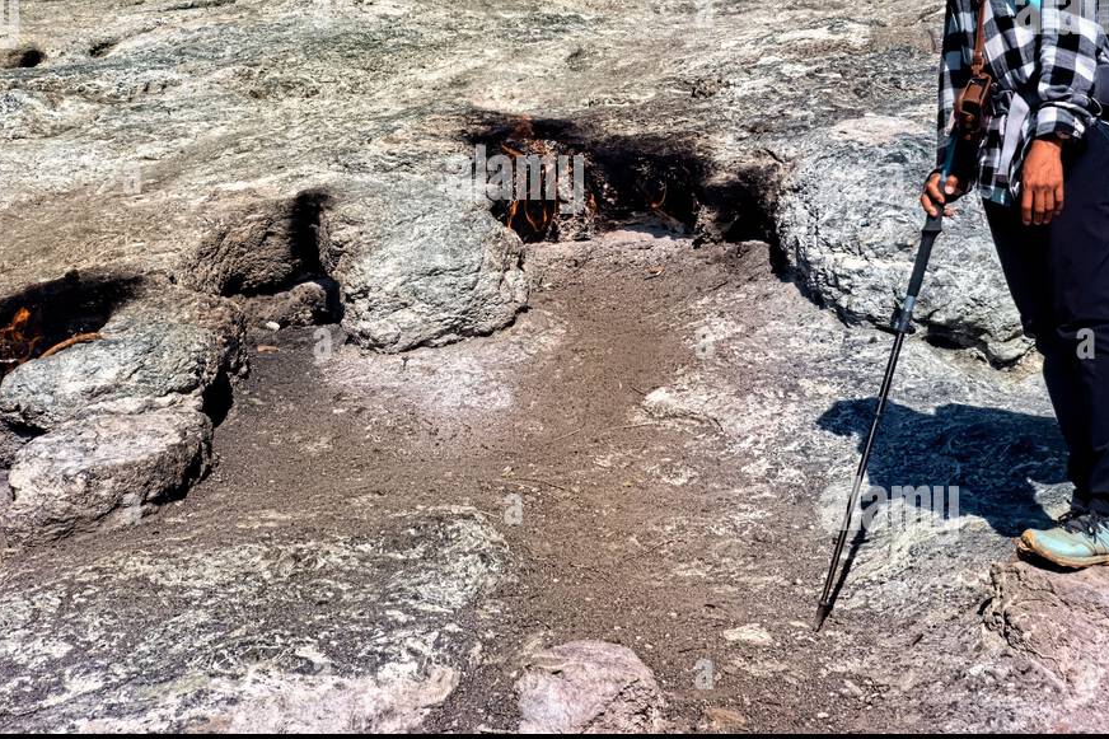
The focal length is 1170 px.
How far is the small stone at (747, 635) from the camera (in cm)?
336.9
